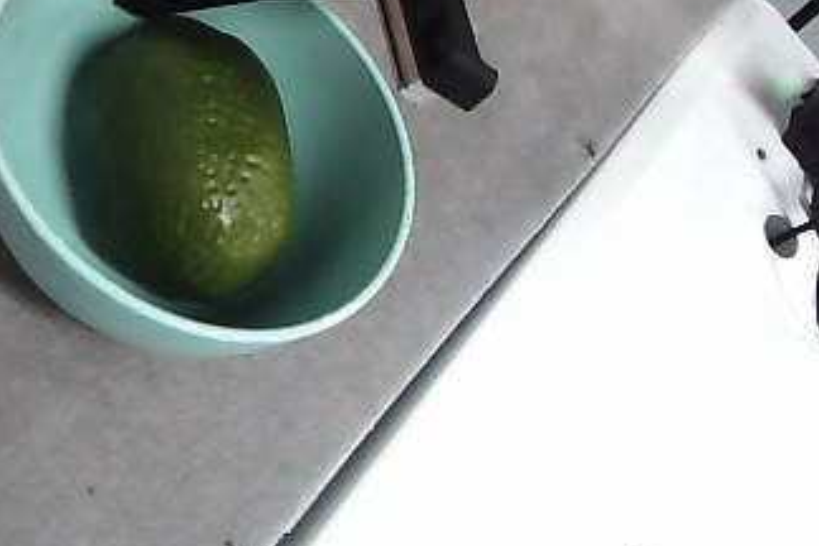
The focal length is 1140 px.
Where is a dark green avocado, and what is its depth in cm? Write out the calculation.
Pixel: (188, 157)
Edges: (175, 18), (213, 302)
Apparent span = √((213 − 175)² + (302 − 18)²) = 287 px
Real span ≈ 7.8 cm
Depth = focal length × real span / apparent span = 1140 × 7.8 / 287 = 31.0 cm
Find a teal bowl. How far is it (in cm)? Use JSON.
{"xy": [13, 193], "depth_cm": 26.7}
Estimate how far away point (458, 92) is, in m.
0.277
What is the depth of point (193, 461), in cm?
32.6
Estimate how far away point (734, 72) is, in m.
0.503
